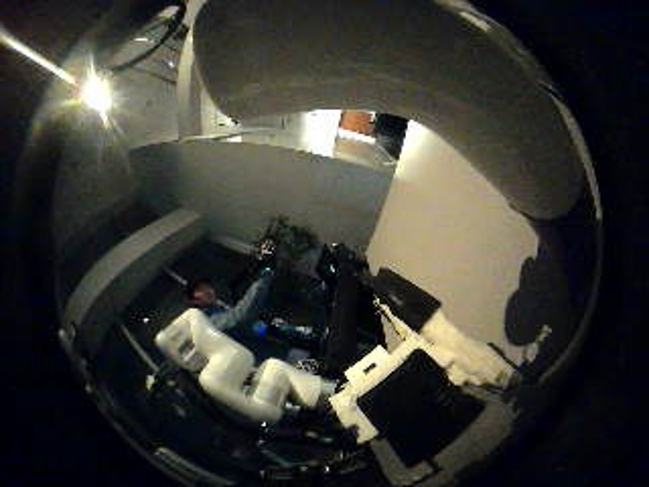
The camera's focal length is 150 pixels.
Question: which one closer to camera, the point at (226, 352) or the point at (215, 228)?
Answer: the point at (226, 352)

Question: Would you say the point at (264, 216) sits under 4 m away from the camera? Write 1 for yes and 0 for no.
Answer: 1

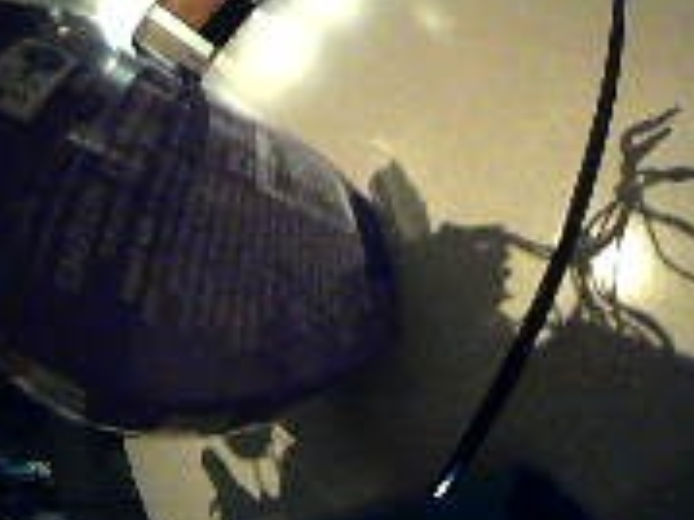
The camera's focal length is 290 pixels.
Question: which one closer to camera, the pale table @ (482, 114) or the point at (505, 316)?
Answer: the point at (505, 316)

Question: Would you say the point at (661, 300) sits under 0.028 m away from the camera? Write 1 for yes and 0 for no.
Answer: 0

